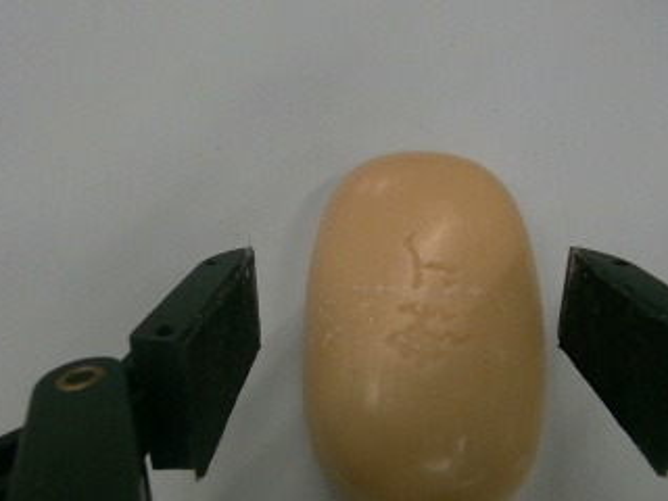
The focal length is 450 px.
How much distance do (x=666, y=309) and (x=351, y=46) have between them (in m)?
0.135

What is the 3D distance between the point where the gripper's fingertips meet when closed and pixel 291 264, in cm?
3.7

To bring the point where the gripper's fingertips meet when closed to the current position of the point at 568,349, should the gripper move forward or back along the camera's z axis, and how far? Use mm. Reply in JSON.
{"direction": "back", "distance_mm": 18}

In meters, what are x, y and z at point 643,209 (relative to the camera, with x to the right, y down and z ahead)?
(0.095, -0.012, 0.132)

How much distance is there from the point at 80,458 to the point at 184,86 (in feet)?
0.458

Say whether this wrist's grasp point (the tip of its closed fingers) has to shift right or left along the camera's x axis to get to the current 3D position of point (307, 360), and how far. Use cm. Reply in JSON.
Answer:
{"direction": "left", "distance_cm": 2.3}

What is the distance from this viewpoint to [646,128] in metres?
0.142

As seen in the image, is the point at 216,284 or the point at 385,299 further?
the point at 385,299

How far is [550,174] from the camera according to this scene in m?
0.139

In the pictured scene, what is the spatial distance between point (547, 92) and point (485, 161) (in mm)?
37

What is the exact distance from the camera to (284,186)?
14.5cm

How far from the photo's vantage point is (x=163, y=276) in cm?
13.7

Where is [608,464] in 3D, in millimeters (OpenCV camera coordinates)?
(68, 53, 108)

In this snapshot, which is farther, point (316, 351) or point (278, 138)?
point (278, 138)

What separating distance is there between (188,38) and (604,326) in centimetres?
16.7

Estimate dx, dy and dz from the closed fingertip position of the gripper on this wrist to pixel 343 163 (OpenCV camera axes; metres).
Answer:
(-0.013, -0.036, 0.034)

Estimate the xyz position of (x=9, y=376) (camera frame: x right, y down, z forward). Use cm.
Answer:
(-8.9, 3.5, 13.0)

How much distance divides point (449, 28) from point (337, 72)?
0.046 meters

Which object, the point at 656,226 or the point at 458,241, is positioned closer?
the point at 458,241

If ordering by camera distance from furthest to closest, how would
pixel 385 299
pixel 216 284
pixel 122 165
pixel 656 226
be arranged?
pixel 122 165
pixel 656 226
pixel 385 299
pixel 216 284

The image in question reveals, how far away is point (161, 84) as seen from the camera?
0.165m

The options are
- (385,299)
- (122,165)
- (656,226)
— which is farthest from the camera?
(122,165)

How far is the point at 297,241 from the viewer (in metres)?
0.138

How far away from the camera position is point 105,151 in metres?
0.156

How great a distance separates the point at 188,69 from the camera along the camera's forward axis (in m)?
0.167

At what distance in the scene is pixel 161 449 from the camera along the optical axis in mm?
71

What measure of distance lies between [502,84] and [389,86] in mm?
39
